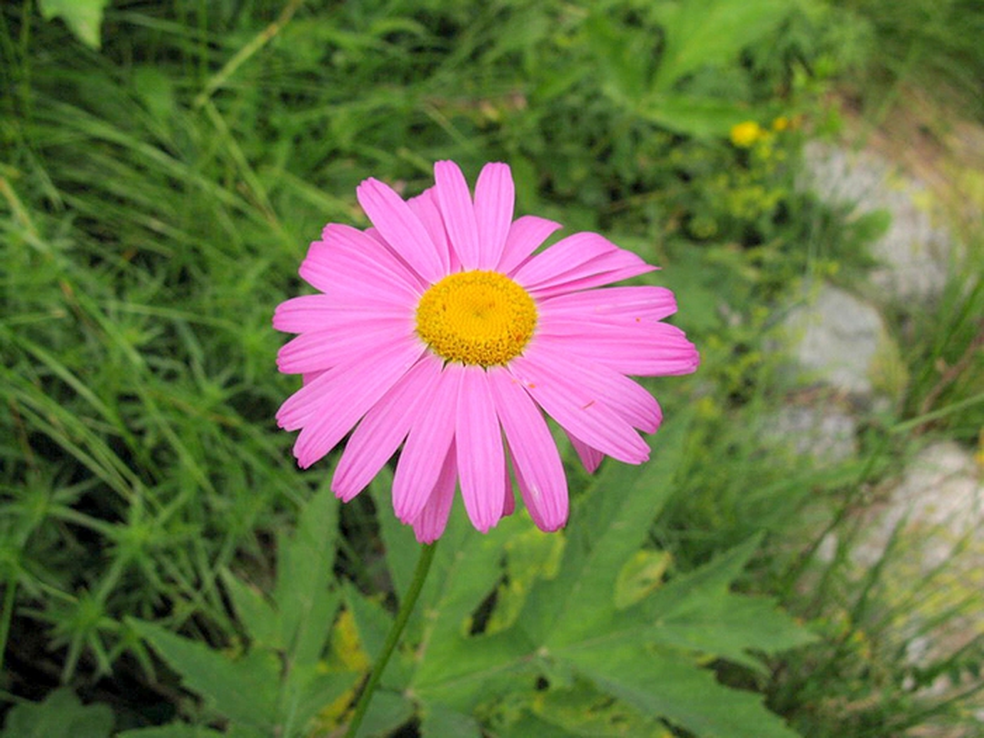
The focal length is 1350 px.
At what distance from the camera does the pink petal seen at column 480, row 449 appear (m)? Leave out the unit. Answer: 0.212
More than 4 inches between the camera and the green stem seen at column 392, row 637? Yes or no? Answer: yes
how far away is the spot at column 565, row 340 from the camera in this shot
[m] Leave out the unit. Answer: 0.225
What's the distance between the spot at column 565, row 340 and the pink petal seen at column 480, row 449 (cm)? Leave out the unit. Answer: 2.6
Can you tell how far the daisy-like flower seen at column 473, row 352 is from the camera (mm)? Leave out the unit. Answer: 222
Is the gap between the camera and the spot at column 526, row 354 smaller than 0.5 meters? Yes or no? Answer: yes
